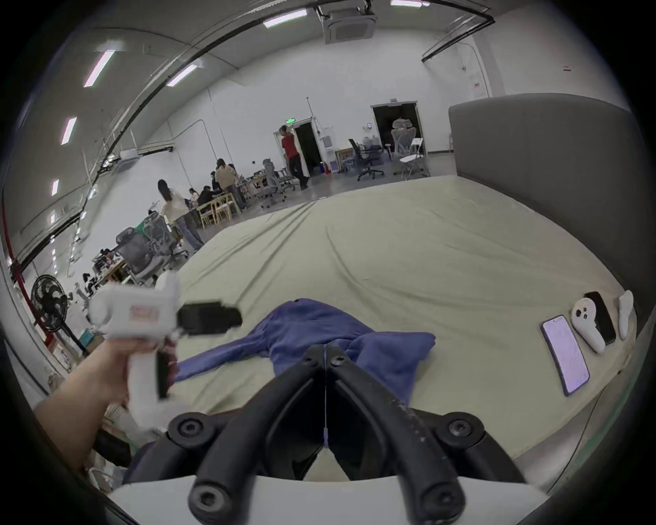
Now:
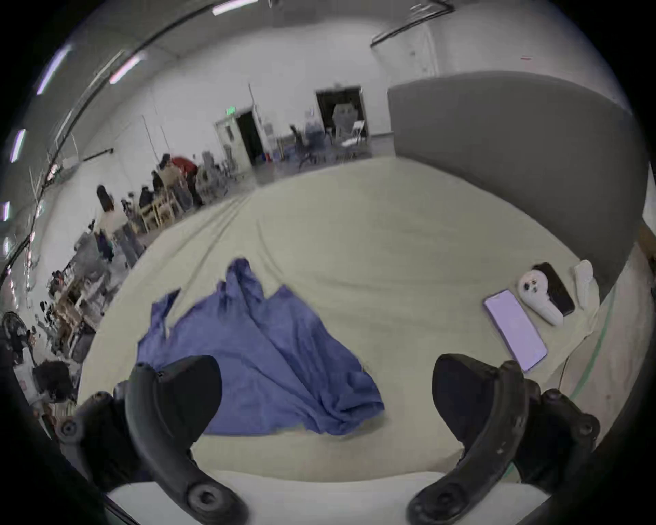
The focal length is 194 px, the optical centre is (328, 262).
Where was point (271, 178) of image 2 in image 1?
[329, 188]
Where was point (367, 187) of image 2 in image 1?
[433, 205]
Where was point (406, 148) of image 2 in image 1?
[468, 168]
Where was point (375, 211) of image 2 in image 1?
[443, 230]
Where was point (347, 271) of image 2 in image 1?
[420, 285]
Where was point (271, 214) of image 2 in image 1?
[340, 224]
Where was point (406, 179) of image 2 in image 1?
[470, 200]
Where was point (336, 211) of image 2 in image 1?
[405, 227]
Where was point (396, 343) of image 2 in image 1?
[463, 356]
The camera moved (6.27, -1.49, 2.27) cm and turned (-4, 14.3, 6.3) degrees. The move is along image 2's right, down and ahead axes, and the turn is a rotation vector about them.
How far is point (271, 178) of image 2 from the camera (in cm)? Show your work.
Same point in image 1: (329, 188)
Lens distortion: too large to triangulate
Estimated depth ≈ 386.4 cm
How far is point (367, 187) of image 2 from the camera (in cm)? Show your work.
Same point in image 1: (433, 205)
Lens distortion: too large to triangulate
Estimated depth ≈ 80.8 cm
